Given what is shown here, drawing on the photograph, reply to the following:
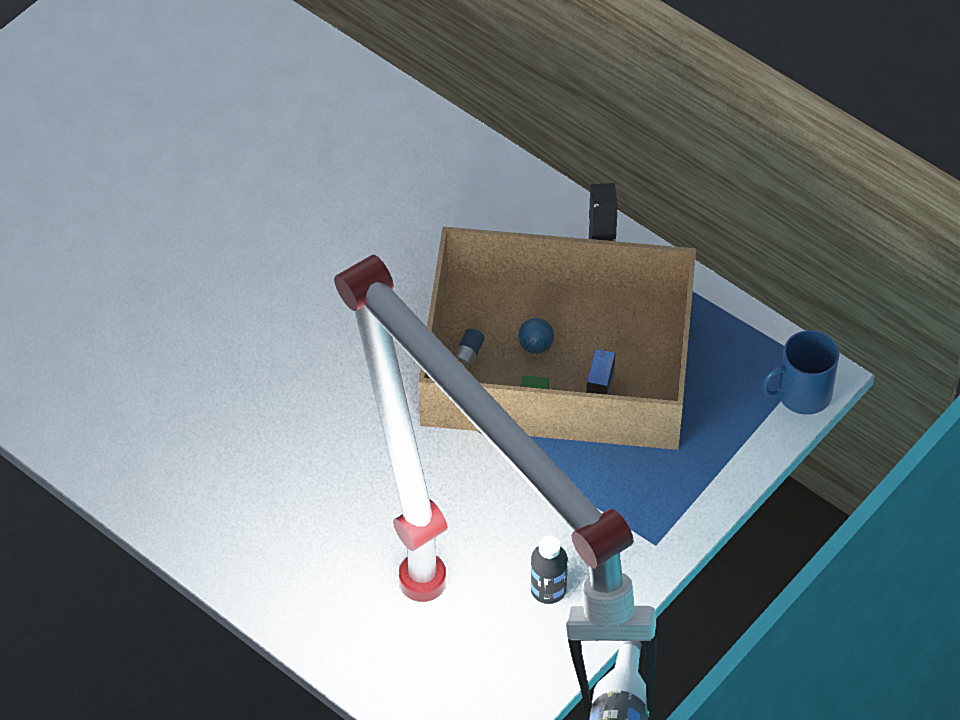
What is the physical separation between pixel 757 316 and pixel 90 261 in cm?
107.7

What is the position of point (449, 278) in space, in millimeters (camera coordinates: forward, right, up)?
(4437, -49, 131)

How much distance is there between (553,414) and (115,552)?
4.243 feet

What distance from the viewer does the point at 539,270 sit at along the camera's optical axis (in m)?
4.403

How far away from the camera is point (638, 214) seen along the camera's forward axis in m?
5.033

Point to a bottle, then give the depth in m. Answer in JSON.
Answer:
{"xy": [622, 688], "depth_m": 3.640}

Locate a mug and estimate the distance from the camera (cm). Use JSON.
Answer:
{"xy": [806, 372], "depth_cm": 432.6}

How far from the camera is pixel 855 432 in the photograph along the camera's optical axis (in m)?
5.019

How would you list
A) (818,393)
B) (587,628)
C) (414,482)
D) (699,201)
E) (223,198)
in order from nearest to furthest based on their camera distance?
1. (587,628)
2. (414,482)
3. (818,393)
4. (223,198)
5. (699,201)

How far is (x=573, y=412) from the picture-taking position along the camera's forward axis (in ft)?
13.773

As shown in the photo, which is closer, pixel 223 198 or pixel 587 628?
pixel 587 628

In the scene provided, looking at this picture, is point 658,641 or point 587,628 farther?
point 658,641

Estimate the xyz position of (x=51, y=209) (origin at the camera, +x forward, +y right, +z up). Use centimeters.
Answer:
(452.7, -70.2, 24.7)

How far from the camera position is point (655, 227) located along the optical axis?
197.75 inches

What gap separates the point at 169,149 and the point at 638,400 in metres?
0.968

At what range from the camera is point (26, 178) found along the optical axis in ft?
14.977

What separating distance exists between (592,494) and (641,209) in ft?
3.119

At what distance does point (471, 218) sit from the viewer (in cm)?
451.2

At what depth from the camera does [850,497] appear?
203.97 inches
